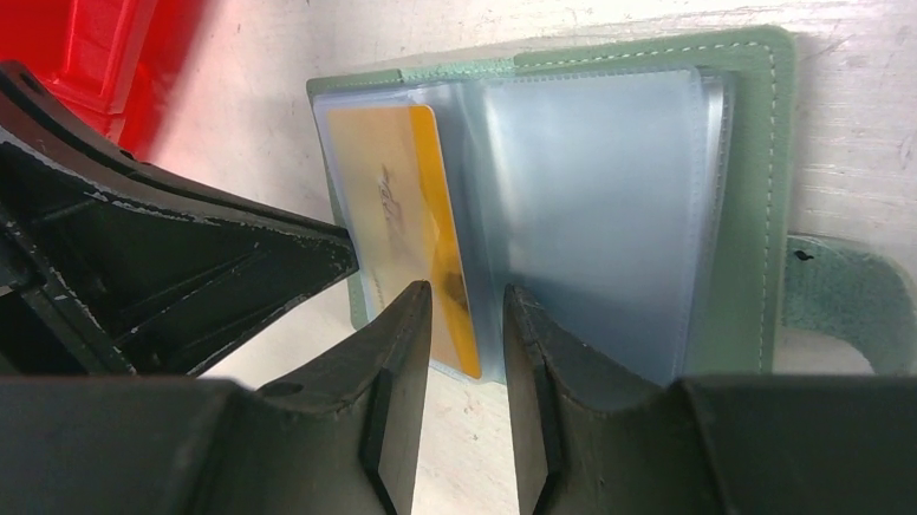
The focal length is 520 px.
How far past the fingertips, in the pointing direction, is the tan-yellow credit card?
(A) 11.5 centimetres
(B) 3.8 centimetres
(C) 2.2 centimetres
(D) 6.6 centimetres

B

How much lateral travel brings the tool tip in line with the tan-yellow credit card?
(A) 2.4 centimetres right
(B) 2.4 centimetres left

B

